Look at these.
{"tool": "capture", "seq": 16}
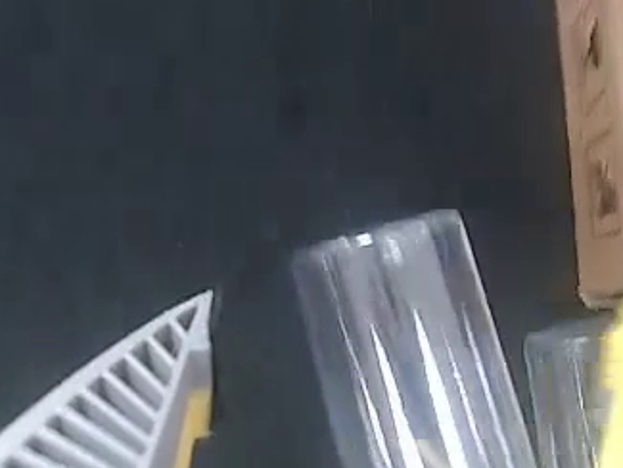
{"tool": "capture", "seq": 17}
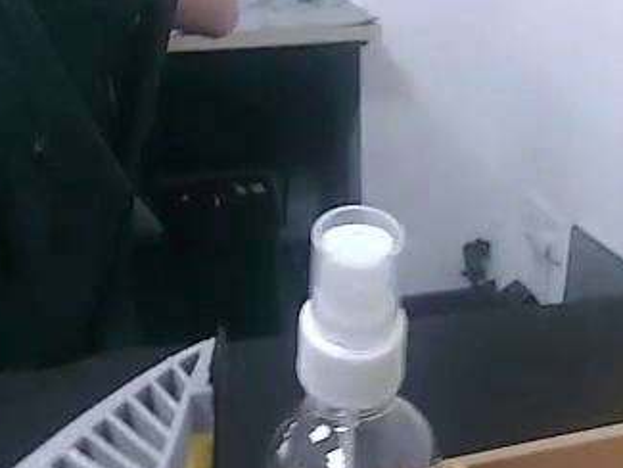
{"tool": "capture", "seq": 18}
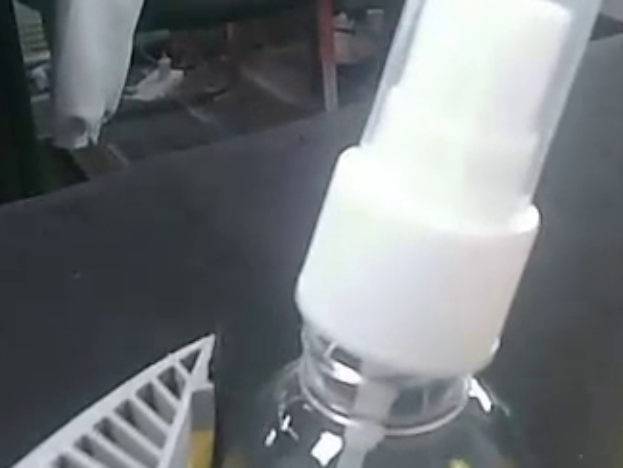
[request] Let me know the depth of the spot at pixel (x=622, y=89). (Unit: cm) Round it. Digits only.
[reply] 42
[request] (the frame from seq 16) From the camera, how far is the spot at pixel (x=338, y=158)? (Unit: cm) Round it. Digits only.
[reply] 22
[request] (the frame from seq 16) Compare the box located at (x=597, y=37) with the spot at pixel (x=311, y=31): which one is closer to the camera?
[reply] box located at (x=597, y=37)
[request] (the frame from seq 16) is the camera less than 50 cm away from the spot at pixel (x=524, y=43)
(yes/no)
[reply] yes
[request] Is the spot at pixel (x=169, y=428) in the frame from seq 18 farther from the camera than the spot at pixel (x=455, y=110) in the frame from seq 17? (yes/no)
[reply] no
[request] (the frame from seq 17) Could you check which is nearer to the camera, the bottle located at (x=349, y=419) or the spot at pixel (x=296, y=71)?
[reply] bottle located at (x=349, y=419)
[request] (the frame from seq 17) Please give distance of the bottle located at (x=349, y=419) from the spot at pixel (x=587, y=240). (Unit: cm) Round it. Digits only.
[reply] 112
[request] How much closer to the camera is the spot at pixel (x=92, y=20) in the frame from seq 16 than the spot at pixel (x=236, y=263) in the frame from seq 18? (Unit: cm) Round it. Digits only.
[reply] 7
